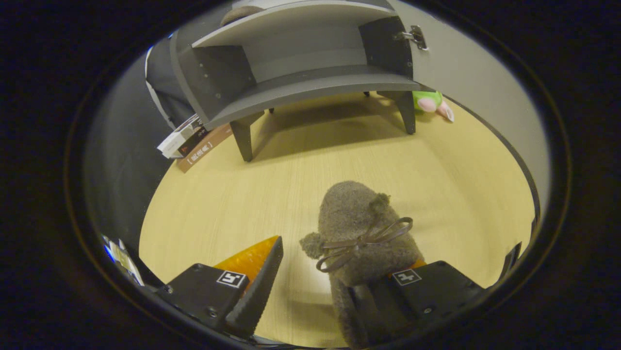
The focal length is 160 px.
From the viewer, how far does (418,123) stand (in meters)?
0.304

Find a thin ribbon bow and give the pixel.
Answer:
[364, 240]

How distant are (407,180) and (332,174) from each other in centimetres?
11.6

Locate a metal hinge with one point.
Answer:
[415,36]

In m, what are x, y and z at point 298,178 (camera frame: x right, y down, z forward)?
(-0.027, 0.002, 0.252)

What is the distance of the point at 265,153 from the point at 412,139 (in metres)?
0.316

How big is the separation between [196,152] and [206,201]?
0.849 ft

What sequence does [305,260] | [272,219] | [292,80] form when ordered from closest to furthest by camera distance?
1. [305,260]
2. [272,219]
3. [292,80]

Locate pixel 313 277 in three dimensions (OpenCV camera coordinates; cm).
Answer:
(-0.2, 12.9, 14.0)

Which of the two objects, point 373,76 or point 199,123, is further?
point 199,123

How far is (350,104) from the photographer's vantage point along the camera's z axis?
16.72 inches

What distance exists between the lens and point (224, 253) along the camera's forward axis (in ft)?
0.565

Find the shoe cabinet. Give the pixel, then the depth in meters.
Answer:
(301, 82), 0.251 meters

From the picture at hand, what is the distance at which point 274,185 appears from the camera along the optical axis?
0.823 ft

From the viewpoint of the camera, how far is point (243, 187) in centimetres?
26.4

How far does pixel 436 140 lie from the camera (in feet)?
0.807

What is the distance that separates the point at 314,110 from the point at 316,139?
0.179m

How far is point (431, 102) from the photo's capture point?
0.252 meters

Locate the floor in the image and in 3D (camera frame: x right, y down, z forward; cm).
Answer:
[339, 160], at (4.2, -3.2, 26.3)

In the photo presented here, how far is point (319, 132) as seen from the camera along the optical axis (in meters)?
0.343

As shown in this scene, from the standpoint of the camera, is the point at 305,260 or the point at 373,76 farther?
the point at 373,76
